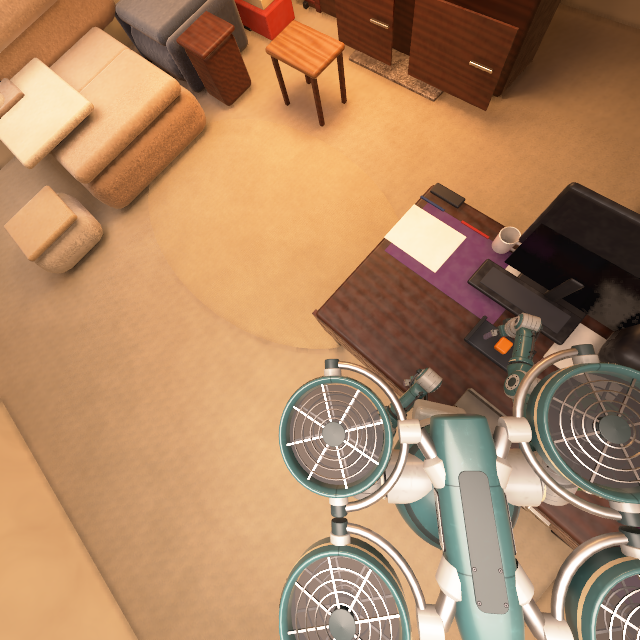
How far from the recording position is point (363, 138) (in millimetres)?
2479

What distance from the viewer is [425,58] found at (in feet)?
7.330

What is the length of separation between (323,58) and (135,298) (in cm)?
236.6

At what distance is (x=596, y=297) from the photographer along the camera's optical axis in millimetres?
1003

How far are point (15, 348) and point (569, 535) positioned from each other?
3890mm

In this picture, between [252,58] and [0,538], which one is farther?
[252,58]

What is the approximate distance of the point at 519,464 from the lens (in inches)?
24.22

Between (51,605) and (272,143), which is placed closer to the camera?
(51,605)

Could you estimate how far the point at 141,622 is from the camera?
1.870 m

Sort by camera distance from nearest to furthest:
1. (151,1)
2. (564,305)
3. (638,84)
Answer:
(564,305) → (638,84) → (151,1)

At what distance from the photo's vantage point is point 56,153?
2.395 m

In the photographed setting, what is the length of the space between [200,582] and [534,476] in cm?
220.2

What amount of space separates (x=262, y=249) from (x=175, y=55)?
6.413 ft

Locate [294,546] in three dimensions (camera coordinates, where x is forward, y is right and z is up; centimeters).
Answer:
(182.4, -15.8, -140.3)

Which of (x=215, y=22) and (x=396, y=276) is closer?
(x=396, y=276)

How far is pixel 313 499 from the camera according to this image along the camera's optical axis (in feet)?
6.134

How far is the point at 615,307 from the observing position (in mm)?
980

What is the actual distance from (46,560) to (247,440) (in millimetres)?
1389

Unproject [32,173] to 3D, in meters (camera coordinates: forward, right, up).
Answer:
(3.107, -3.035, 1.547)

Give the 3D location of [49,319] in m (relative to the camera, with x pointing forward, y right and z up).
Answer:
(2.592, -2.383, 0.004)

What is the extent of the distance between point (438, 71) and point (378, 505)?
10.192 feet

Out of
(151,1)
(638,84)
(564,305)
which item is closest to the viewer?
(564,305)

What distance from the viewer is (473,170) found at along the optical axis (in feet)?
7.320
